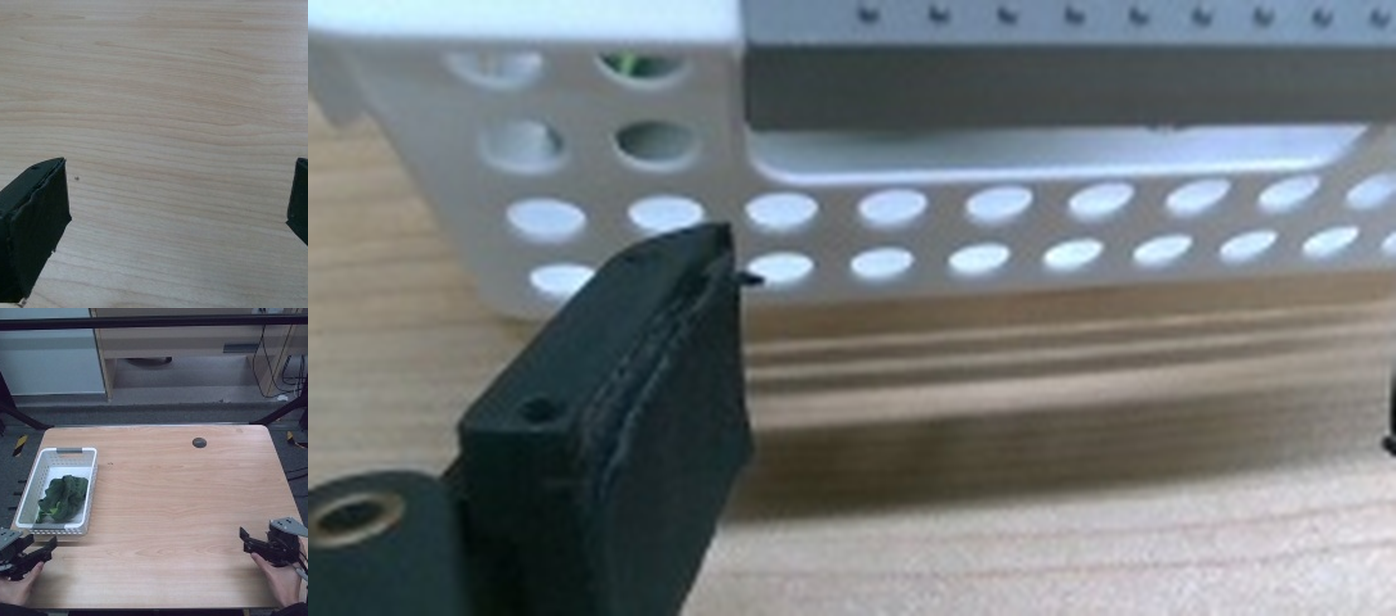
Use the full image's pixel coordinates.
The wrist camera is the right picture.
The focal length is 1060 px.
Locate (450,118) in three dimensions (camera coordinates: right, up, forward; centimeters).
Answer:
(-4.0, 1.9, 11.0)

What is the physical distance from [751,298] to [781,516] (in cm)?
3.3

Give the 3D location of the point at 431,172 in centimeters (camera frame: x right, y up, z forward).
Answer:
(-4.6, 1.5, 12.0)

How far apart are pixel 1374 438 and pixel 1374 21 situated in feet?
0.275

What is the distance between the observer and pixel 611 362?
0.077 metres

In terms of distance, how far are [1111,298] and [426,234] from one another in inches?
4.26

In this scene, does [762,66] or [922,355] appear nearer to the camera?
[762,66]

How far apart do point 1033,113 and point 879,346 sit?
0.067 meters

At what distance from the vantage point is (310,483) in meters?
0.148

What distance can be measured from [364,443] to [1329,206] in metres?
0.139

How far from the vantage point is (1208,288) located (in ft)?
0.567

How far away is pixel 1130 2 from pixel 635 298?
5.4 centimetres

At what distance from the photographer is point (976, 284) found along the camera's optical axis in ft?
0.523

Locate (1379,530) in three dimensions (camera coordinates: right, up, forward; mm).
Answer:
(79, -33, 152)

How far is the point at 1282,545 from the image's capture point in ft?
0.493

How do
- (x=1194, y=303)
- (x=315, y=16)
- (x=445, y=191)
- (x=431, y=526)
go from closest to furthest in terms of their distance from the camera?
(x=431, y=526) → (x=315, y=16) → (x=445, y=191) → (x=1194, y=303)

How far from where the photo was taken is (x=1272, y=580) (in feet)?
0.484

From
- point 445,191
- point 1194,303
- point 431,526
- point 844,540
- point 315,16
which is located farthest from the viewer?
point 1194,303

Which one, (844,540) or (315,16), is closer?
(315,16)

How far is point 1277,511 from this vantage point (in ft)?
0.502

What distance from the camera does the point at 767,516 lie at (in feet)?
0.491

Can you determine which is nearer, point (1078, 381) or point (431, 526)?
point (431, 526)

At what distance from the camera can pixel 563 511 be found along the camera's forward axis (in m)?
0.070
